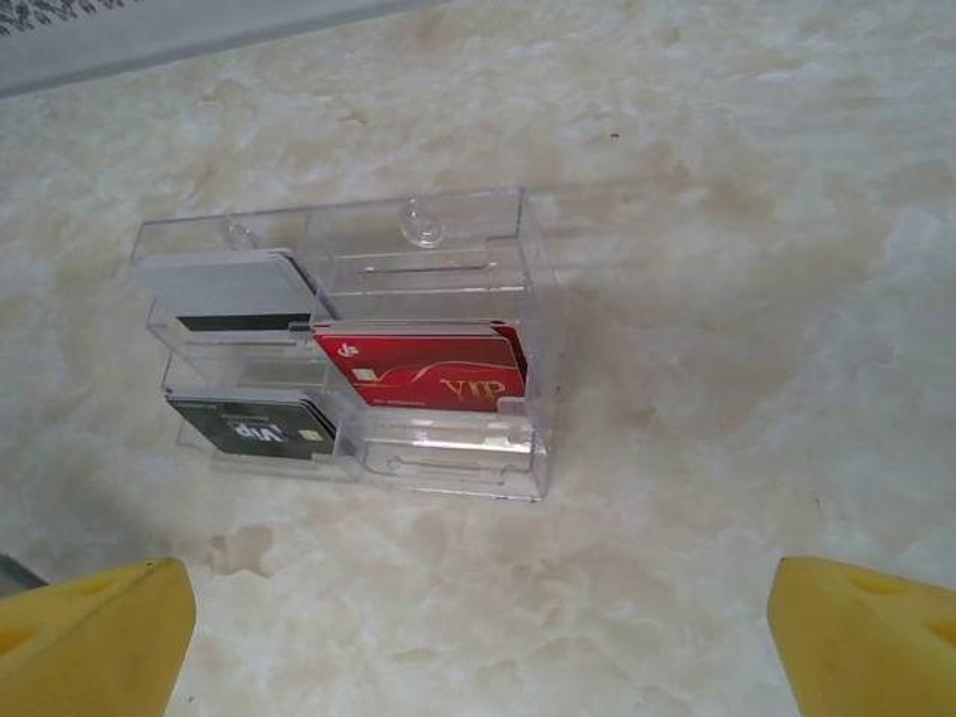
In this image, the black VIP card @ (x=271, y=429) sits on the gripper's left.
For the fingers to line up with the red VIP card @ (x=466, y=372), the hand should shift 0.2 inches to the left.
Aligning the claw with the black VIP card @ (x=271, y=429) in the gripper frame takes 4.2 inches to the left and 3.4 inches down.
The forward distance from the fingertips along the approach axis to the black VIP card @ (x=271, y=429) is 7.4 inches.
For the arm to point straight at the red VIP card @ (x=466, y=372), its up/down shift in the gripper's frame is 1.6 inches down.
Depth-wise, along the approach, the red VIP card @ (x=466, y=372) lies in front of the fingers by 6.2 inches.
